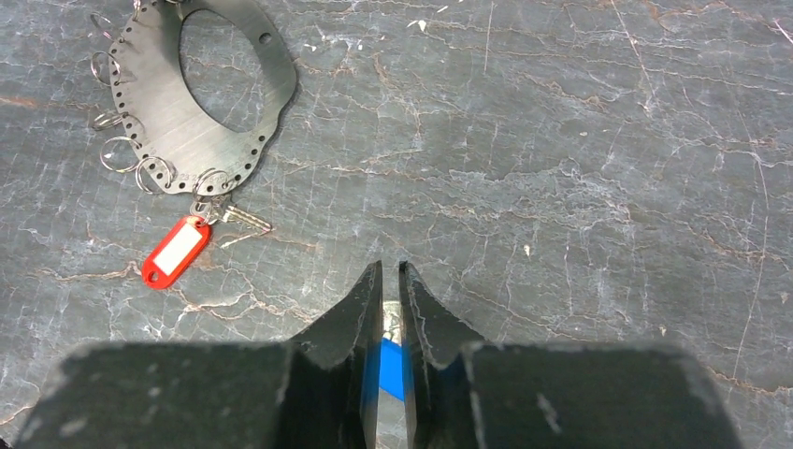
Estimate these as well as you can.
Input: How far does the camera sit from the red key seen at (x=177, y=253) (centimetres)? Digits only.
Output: 23.4
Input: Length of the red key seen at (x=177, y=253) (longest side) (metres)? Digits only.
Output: 0.048
